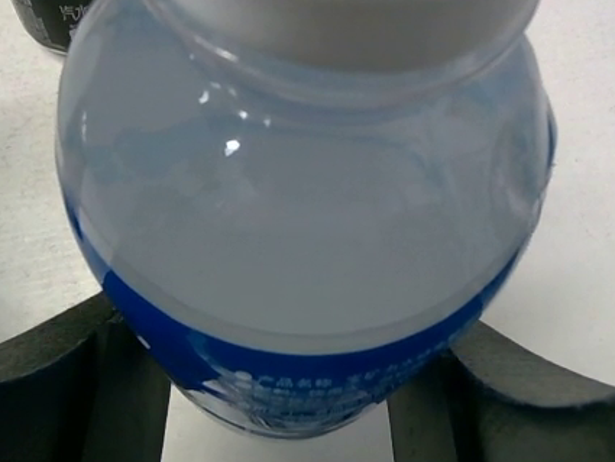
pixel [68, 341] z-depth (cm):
9
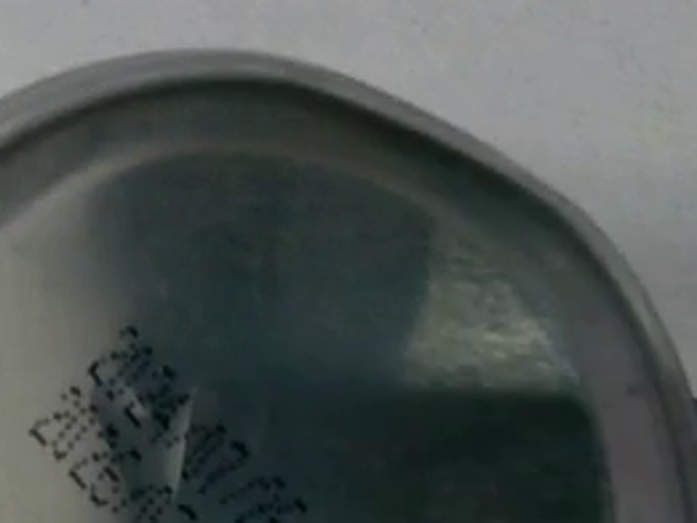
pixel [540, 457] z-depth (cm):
8
